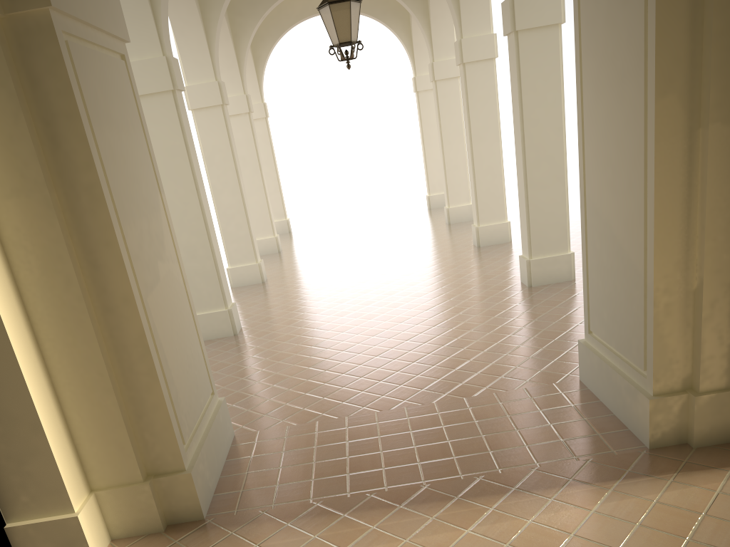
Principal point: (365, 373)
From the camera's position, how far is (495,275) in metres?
10.8

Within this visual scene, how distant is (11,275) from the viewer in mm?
4111

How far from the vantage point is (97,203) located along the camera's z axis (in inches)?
161

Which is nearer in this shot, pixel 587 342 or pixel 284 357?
pixel 587 342

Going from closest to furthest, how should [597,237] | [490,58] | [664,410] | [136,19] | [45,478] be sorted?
[45,478] → [664,410] → [597,237] → [136,19] → [490,58]

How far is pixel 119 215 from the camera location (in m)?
4.27

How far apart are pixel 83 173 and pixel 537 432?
13.0ft

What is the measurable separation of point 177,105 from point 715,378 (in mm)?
7590

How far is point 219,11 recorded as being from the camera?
11625mm

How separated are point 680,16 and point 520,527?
3.37 meters

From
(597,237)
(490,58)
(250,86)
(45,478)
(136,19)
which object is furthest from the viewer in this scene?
(250,86)

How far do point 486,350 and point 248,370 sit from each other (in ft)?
10.0

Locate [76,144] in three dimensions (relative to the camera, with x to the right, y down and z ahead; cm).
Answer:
(-183, -145, 395)

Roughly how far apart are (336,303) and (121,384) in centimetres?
639

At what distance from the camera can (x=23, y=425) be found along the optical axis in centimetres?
418

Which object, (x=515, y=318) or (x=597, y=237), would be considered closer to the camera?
(x=597, y=237)

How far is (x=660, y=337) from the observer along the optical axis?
180 inches

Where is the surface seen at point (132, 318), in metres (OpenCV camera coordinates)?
(-1.62, -0.38, 4.36)

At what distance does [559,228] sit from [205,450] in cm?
664

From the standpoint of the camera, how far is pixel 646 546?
3809 millimetres

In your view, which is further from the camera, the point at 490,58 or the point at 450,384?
the point at 490,58

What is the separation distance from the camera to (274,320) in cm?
1025

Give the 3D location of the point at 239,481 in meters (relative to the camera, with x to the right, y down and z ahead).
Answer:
(-1.08, 0.93, 5.38)
